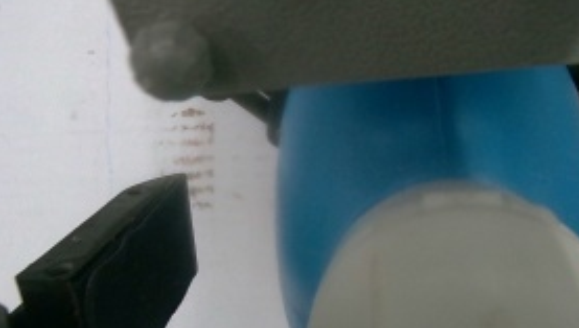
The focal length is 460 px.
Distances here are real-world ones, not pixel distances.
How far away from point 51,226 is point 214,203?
0.408ft

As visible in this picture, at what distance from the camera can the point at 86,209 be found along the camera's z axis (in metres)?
0.350

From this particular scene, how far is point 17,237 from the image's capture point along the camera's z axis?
360 millimetres

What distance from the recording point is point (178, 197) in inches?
3.91

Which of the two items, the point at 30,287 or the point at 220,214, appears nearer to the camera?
the point at 30,287

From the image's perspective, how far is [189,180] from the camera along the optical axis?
33.6 centimetres

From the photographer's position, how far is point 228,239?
1.098 ft

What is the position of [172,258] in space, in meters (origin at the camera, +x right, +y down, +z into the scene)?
(-0.023, 0.019, 0.095)

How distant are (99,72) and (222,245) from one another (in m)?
0.152

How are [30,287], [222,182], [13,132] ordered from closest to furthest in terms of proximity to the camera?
[30,287], [222,182], [13,132]

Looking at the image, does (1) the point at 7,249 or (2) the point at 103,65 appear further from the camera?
(1) the point at 7,249

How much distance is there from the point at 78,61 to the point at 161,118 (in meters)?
0.073

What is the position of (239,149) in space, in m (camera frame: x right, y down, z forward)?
(-0.035, -0.010, 0.329)

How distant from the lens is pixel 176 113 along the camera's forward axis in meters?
0.334

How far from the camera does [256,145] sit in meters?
0.327

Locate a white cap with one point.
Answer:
[473,322]

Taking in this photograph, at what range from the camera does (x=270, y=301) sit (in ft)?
1.094
